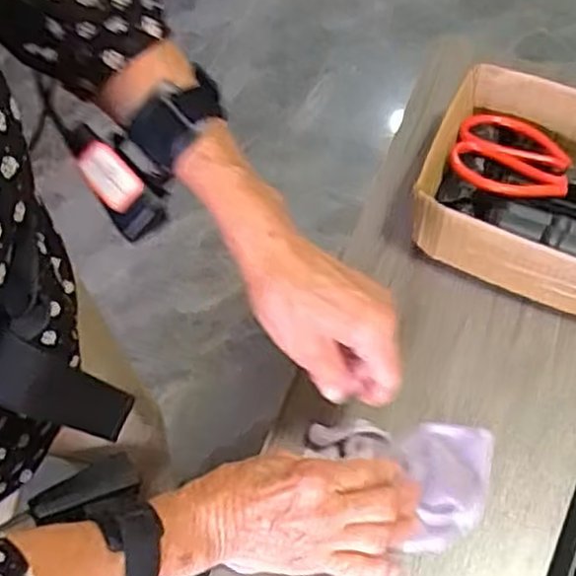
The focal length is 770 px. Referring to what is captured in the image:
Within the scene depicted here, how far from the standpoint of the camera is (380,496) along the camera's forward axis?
0.507 m

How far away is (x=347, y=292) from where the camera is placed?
1.415ft

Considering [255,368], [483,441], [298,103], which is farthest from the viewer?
[298,103]

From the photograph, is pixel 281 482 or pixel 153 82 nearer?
pixel 153 82

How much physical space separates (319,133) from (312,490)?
4.649 feet

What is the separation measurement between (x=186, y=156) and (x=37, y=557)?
0.230 metres

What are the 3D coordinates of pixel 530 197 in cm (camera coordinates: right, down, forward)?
(19.4, -7.2, 60.4)

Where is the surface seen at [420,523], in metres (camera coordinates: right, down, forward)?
(0.094, 0.167, 0.531)

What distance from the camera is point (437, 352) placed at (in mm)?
595

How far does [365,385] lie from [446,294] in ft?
0.541

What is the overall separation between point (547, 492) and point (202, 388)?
91.4 cm

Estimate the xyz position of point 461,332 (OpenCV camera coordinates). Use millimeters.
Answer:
(138, 36, 603)

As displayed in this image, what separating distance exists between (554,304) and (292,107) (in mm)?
1319

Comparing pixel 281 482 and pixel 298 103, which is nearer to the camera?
pixel 281 482

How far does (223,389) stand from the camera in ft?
4.556

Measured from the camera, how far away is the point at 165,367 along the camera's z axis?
4.619 feet

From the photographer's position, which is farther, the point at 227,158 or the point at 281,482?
the point at 281,482

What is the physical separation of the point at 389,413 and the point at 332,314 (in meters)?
0.170

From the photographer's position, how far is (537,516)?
53.6cm

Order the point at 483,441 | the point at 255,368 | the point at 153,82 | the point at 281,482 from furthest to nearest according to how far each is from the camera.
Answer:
the point at 255,368, the point at 483,441, the point at 281,482, the point at 153,82

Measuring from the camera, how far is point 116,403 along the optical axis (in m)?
0.465

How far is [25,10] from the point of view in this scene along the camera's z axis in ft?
1.378

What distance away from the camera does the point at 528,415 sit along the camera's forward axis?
0.571 meters
